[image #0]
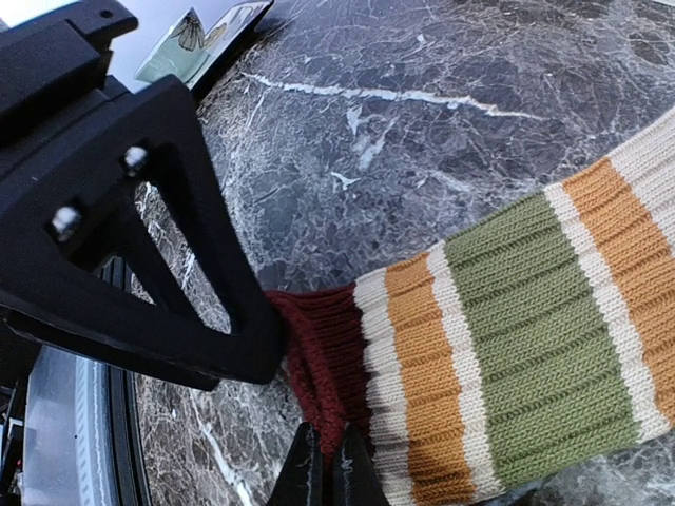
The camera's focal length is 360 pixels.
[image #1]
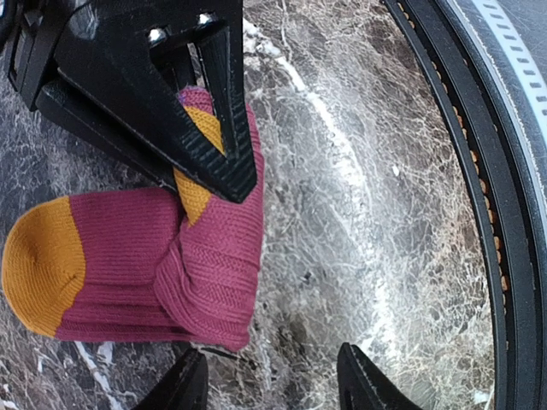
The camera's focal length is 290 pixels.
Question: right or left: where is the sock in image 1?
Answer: left

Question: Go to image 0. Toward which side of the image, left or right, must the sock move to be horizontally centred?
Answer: left

